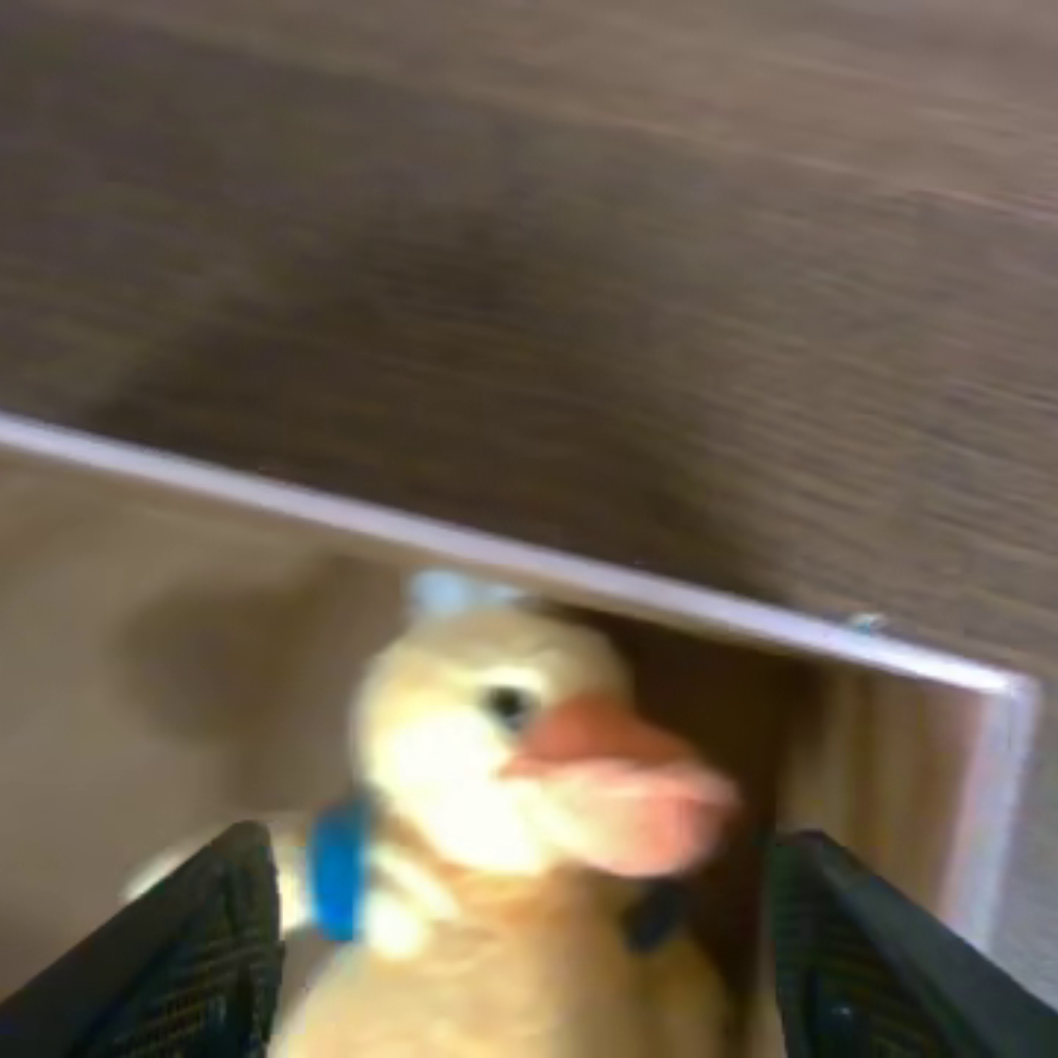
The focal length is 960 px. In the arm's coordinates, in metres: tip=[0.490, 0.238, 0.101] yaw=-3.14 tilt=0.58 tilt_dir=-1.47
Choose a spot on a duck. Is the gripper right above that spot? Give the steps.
Duck: pixel (486, 794)
Going straight down, the gripper lands at: (554, 804)
Error right in the image ≈ -0.010 m
Error up in the image ≈ 0.001 m
Image right, in the arm's axes = (cos(yaw), sin(yaw)) = (cos(-3.14), sin(-3.14)) = (-1.000, -0.002)
Image up, in the arm's axes = (-sin(yaw), cos(yaw)) = (0.002, -1.000)
Move = error right · image right + error up · image up = -0.010 · (-1.000, -0.002) + 0.001 · (0.002, -1.000) = (0.010, -0.001) m
Target = tip + move = (0.490, 0.238) + (0.010, -0.001) = (0.500, 0.237) m
Distance to move = √(0.010² + (-0.001)²) = 0.010 m
Lined up (within 0.02 m)? 0.010 < 0.02, so yes
